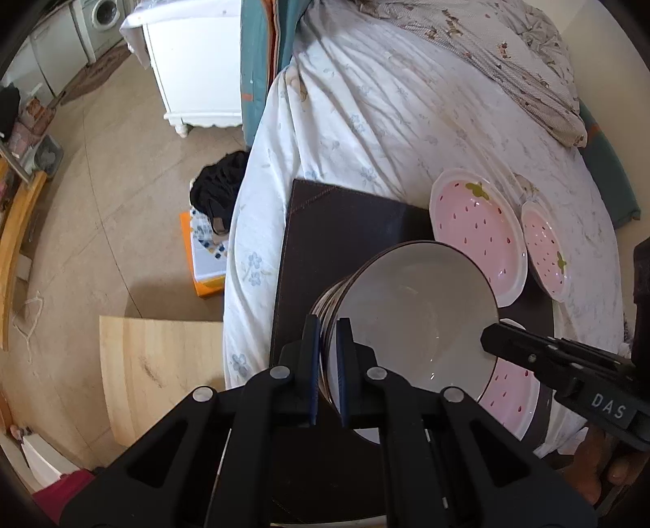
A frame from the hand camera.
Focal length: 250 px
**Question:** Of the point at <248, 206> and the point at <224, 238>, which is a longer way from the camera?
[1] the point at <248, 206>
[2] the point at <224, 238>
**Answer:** [2] the point at <224, 238>

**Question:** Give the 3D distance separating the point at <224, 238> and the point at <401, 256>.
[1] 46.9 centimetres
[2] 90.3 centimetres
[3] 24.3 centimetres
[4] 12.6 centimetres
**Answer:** [1] 46.9 centimetres

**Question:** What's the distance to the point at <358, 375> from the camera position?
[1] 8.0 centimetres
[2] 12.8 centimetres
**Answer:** [1] 8.0 centimetres

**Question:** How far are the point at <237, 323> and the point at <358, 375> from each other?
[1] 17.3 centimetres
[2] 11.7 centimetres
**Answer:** [1] 17.3 centimetres

